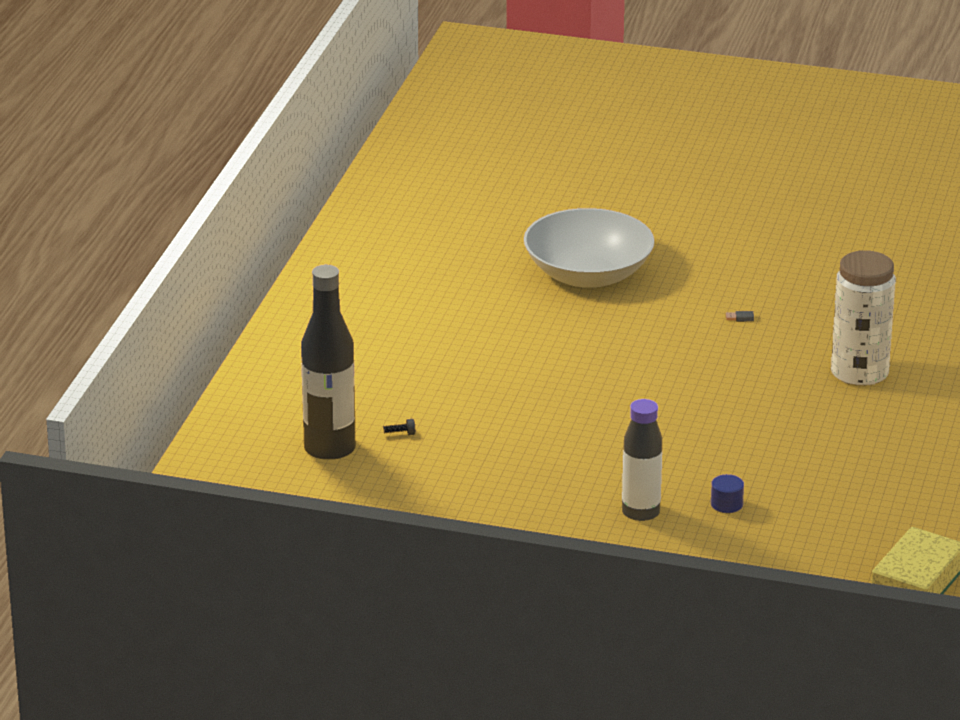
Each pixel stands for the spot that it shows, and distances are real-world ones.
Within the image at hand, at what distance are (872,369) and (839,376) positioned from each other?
0.138ft

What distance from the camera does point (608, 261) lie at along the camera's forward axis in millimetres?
4418

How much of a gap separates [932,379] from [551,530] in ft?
1.835

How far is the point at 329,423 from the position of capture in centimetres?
400.8

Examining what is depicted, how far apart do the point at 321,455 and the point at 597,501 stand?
32.5 cm

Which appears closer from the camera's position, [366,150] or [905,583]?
[905,583]

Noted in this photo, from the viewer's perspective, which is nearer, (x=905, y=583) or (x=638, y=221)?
(x=905, y=583)

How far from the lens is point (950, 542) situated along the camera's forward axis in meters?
3.826

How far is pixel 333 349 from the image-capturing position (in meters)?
3.961

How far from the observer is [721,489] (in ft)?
12.884

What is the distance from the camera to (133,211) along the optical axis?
6.316 m

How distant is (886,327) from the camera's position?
4135 mm

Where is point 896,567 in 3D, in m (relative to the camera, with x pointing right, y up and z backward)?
(0.447, -0.223, -3.785)

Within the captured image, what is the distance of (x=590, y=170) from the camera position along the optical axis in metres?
4.633

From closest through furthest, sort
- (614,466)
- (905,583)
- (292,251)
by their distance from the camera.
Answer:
(905,583) < (614,466) < (292,251)

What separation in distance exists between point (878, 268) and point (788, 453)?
0.248 meters

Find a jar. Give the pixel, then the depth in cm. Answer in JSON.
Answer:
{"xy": [863, 318], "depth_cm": 411.7}

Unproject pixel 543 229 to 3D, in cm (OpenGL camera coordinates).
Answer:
(8.0, 16.4, -442.4)

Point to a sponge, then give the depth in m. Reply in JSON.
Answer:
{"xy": [920, 563], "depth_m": 3.791}
